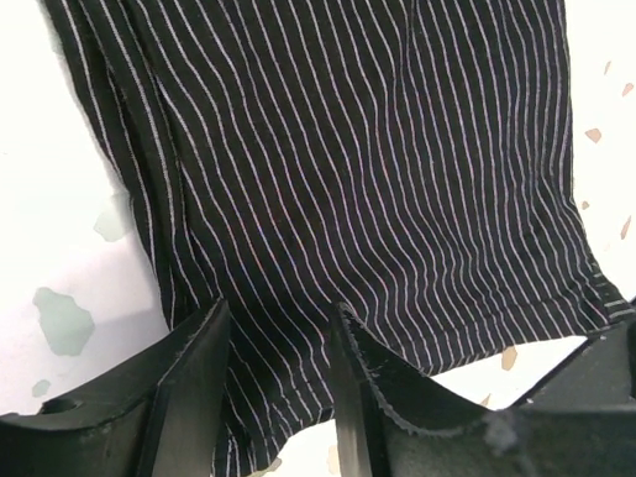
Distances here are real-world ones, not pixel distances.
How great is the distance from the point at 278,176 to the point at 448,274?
8.7 centimetres

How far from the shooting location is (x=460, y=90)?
0.17 metres

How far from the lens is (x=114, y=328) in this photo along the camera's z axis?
0.14m

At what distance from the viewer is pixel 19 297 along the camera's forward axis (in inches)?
4.69

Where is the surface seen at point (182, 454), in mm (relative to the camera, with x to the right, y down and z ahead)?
(-25, 40, 89)

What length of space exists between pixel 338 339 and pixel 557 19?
15.8cm

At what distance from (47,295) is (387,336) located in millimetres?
116

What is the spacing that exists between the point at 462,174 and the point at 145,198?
0.12 m

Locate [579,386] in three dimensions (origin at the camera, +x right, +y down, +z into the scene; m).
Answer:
(0.168, 0.095, 0.312)

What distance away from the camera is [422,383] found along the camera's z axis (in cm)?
8.5

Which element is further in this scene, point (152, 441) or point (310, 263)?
point (310, 263)

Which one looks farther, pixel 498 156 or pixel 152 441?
pixel 498 156

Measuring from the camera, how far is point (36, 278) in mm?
120

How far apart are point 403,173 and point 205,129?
0.07 metres

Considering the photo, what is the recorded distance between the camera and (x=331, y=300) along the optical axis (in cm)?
16.9

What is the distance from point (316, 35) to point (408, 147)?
53 millimetres

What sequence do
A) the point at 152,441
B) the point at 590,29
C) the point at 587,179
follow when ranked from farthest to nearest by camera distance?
the point at 587,179 → the point at 590,29 → the point at 152,441

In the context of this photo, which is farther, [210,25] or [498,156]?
[498,156]

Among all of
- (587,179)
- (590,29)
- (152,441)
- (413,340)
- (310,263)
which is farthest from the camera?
(587,179)

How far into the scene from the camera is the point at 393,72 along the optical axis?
0.16 meters

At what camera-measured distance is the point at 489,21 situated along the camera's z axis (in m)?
0.17

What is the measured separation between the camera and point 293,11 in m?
0.14

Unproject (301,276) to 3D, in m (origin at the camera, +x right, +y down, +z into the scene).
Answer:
(-0.005, 0.013, 0.162)
